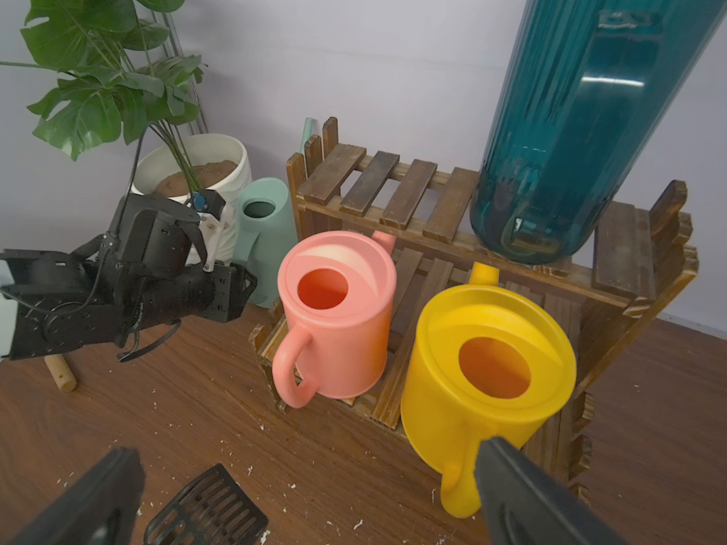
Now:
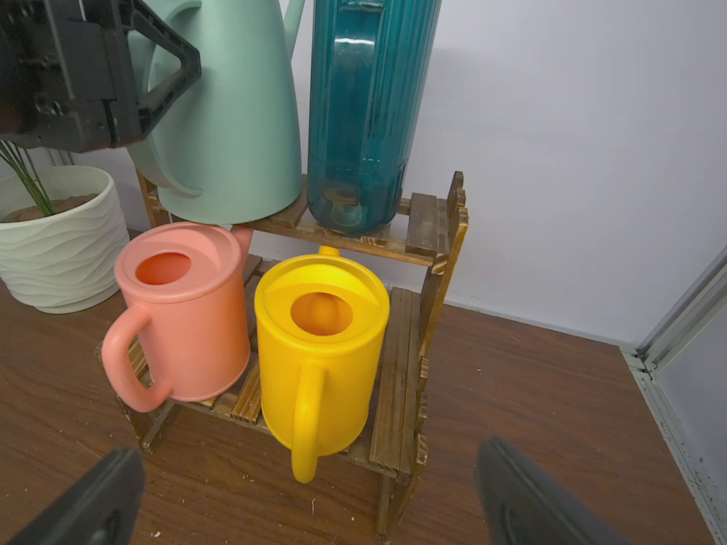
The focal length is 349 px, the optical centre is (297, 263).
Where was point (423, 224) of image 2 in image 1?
[617, 251]
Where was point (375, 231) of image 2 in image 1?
[555, 262]
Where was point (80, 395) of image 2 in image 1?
[223, 350]
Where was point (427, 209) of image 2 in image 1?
[622, 227]
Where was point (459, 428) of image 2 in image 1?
[605, 450]
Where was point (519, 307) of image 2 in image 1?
[706, 315]
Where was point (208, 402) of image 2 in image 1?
[349, 400]
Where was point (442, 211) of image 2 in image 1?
[643, 231]
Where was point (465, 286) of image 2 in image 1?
hidden
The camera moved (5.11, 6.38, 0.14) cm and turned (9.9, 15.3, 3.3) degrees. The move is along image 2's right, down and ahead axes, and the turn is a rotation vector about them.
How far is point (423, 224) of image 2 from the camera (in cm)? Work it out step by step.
Same point in image 1: (617, 251)
Lens distortion: small
Without the rotation = (617, 251) rotated by (-9.9, -15.3, -3.3) degrees = (478, 296)
Shift in y = 296 - 224 = 72 px
Pixels from centre = 296 - 263 = 33 px
Depth = (focal length * move down - pixels from centre * move ahead) / shift = (349 * 6.38 - 33 * 0.14) / 72 = (2226.62 - 4.62) / 72 = 2222 / 72 = 30.9 cm
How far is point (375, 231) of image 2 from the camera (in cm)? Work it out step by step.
Same point in image 1: (555, 262)
Lens distortion: small
Without the rotation = (555, 262) rotated by (-9.9, -15.3, -3.3) degrees = (435, 309)
Shift in y = 309 - 231 = 78 px
Pixels from centre = 309 - 263 = 46 px
Depth = (focal length * move down - pixels from centre * move ahead) / shift = (349 * 6.38 - 46 * 0.14) / 78 = (2226.62 - 6.44) / 78 = 2220.18 / 78 = 28.5 cm
